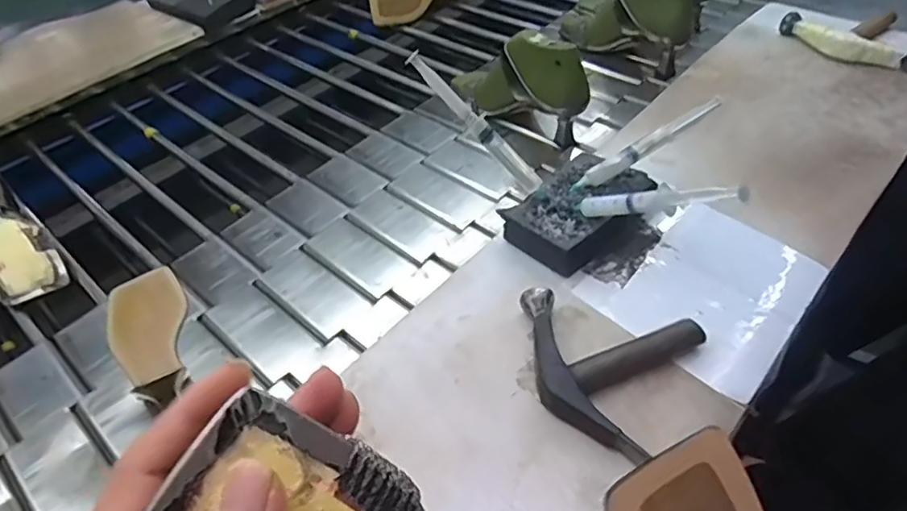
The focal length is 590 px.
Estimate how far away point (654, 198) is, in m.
0.46
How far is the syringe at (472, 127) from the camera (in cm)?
51.3
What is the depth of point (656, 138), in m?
0.53
